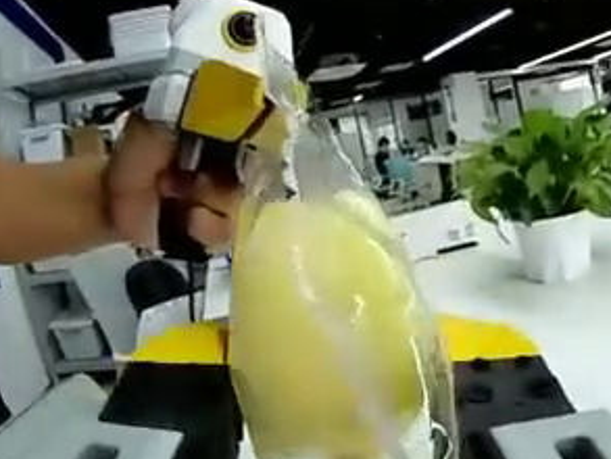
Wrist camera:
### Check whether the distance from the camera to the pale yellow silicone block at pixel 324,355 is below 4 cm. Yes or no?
No

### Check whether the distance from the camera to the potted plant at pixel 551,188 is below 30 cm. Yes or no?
No

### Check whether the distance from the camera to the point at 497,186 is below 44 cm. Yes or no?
No

